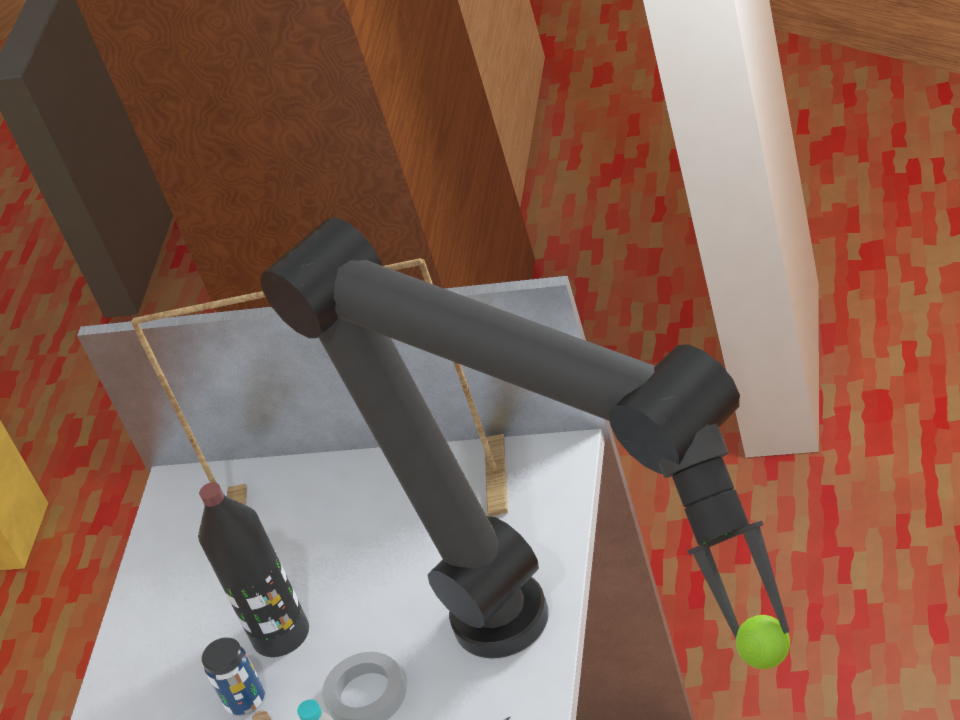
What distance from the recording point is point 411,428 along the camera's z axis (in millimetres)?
2548

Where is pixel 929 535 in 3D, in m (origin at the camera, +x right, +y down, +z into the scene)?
(0.845, 0.330, 3.717)

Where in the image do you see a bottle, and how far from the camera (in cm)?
(251, 574), 273.1 cm

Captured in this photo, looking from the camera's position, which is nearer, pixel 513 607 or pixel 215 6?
pixel 513 607

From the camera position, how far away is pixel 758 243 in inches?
140.71

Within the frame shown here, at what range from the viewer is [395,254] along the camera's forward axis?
147.29 inches

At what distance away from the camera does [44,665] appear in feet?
13.231

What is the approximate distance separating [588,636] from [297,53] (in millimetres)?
1126

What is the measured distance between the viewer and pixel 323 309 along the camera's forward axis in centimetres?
241.0

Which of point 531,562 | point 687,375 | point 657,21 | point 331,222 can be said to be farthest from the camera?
point 657,21

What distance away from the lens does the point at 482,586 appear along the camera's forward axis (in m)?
2.662

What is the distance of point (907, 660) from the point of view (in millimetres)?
3525

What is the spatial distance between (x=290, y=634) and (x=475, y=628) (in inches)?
10.92

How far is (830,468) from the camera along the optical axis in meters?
3.898

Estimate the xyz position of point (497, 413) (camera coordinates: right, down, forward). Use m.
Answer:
(0.027, 0.082, 3.026)

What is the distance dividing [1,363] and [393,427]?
248.6cm

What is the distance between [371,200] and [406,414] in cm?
118.0

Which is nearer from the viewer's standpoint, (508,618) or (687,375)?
(687,375)
